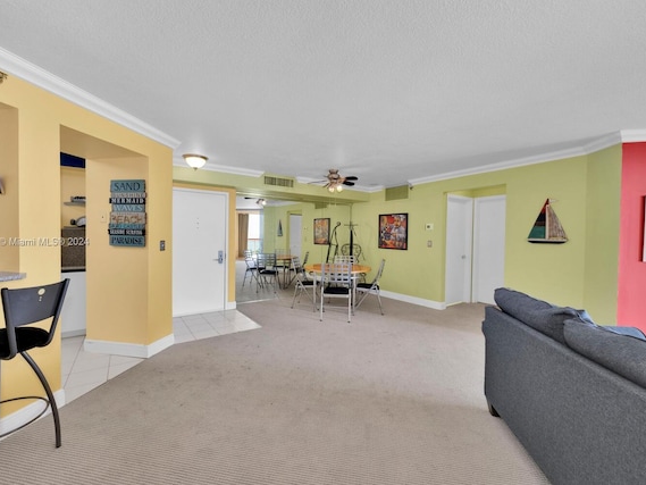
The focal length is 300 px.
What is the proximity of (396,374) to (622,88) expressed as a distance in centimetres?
279

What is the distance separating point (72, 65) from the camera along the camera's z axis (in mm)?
1844

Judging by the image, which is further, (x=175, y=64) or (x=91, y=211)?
(x=91, y=211)

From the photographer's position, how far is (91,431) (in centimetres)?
190

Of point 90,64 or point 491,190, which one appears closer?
point 90,64

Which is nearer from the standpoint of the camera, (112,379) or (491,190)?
(112,379)

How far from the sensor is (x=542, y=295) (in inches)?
158

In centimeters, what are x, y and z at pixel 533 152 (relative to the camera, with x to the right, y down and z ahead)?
(255, -110, 383)

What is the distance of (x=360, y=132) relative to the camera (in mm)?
3094

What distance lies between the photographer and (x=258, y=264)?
694cm

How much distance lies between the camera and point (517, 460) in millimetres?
1830

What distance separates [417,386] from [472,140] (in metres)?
2.59

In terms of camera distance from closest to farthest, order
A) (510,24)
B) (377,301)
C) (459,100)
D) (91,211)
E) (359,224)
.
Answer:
(510,24)
(459,100)
(91,211)
(377,301)
(359,224)

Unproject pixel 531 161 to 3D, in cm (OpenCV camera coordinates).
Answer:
(270, -105, 407)

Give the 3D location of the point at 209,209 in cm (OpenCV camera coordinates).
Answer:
(-184, -53, 478)

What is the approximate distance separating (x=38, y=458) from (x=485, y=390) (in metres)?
2.97

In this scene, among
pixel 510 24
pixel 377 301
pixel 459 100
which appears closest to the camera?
pixel 510 24

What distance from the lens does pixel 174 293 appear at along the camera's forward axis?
4564mm

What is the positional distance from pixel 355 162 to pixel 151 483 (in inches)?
156

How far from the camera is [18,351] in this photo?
1.46 metres

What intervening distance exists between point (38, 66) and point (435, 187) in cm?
523

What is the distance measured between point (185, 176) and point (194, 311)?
2.13 metres

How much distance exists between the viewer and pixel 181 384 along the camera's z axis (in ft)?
8.34
